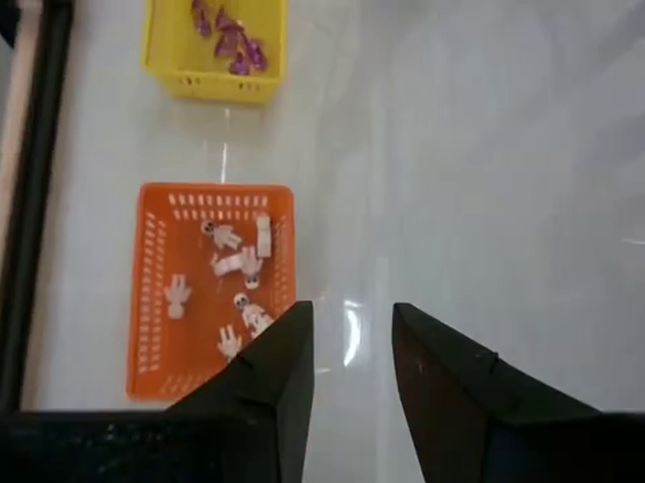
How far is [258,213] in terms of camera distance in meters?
0.358

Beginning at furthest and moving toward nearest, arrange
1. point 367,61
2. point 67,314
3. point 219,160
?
point 367,61 → point 219,160 → point 67,314

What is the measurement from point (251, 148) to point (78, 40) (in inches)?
7.37

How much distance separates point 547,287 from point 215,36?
0.394m

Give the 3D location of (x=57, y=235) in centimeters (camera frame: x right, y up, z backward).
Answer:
(-21.6, 0.5, -34.8)

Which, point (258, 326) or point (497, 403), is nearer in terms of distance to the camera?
point (497, 403)

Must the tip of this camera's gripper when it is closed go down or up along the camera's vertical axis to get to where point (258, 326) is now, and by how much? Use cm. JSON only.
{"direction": "down", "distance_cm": 4.8}

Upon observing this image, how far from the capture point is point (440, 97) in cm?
44.1

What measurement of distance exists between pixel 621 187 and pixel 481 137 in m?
0.157

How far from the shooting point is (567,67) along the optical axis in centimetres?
47.7

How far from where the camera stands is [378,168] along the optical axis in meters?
0.410

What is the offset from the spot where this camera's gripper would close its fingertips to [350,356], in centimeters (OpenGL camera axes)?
(1.5, -7.6, -25.6)

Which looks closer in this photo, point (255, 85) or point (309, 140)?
point (255, 85)

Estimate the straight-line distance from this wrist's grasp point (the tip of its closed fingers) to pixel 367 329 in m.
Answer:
0.271

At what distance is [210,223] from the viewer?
36.0cm

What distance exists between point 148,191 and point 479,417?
11.78 inches

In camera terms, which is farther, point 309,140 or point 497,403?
point 309,140

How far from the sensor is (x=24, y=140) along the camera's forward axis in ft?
1.162

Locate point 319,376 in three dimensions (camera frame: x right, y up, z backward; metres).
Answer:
(-0.003, -0.111, -0.358)

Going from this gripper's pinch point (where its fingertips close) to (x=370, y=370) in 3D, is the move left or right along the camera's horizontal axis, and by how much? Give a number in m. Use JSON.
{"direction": "right", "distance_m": 0.032}

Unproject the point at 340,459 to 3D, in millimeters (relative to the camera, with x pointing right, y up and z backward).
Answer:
(14, -175, -345)

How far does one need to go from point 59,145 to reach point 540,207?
44.5 cm

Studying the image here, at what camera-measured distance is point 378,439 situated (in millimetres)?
354

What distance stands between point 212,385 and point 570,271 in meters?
0.435

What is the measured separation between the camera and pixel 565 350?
398mm

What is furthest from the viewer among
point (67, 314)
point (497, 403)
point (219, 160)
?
point (219, 160)

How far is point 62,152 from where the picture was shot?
0.365m
